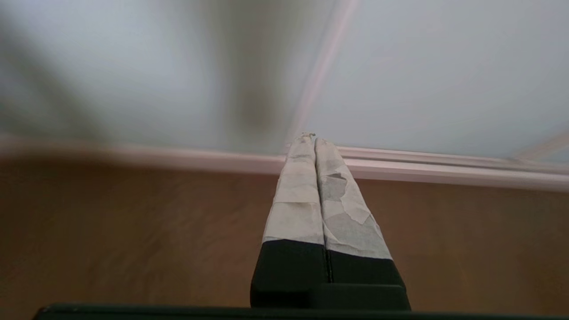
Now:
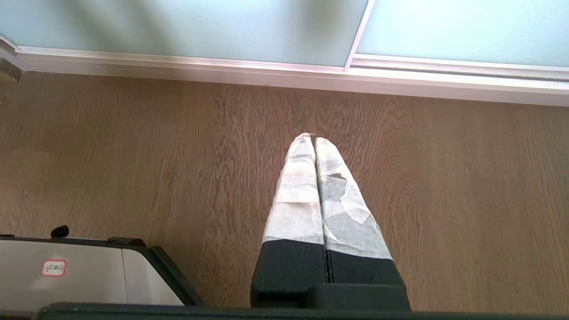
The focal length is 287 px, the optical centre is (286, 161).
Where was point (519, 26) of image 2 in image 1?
[424, 130]
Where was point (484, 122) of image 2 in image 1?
[407, 199]
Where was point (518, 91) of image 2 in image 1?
[430, 172]
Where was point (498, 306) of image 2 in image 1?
out of view
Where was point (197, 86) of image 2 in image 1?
[129, 169]
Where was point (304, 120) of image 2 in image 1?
[243, 203]
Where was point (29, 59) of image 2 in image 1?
out of view
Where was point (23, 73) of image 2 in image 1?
out of view
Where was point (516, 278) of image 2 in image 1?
out of view
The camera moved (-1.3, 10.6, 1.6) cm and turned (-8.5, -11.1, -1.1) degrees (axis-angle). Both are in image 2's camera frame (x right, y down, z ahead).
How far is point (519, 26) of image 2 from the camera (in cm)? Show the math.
Same point in image 1: (424, 130)
Lens distortion: small
Without the rotation = (424, 130) rotated by (8.5, 11.1, 1.1) degrees = (507, 83)
Disparity in y = 83 - 26 = 57 px
Pixels from centre = 83 - 161 = -78 px
Depth = (focal length * move down - pixels from centre * move ahead) / disparity = (287 * 10.6 - (-78) * 1.6) / 57 = (3042.2 - (-124.8)) / 57 = 3167 / 57 = 55.6 cm
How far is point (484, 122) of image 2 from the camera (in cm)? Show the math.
Same point in image 1: (407, 199)
Lens distortion: small
Without the rotation = (407, 199) rotated by (8.5, 11.1, 1.1) degrees = (477, 161)
Disparity in y = 161 - 122 = 39 px
Pixels from centre = 161 - 161 = 0 px
Depth = (focal length * move down - pixels from centre * move ahead) / disparity = (287 * 10.6 - 0 * 1.6) / 39 = (3042.2 - 0) / 39 = 3042.2 / 39 = 78.0 cm
